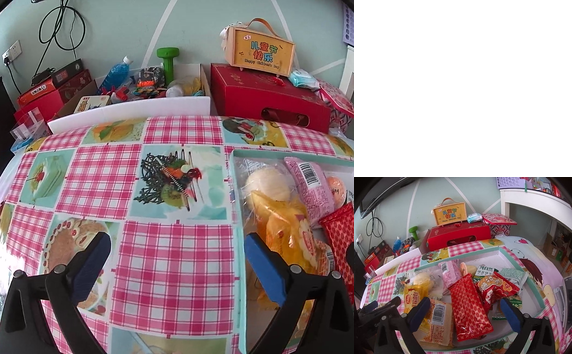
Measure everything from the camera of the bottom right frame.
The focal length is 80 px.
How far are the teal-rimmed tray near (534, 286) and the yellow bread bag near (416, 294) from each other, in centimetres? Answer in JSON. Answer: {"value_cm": 25.2}
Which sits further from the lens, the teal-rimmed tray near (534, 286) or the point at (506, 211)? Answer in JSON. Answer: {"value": "point at (506, 211)"}
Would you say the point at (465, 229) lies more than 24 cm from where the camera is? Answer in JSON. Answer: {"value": true}
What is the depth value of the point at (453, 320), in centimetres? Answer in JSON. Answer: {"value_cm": 13.1}
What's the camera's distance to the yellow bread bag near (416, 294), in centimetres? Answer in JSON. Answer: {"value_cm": 13.6}
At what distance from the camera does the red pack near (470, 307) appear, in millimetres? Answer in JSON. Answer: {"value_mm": 128}
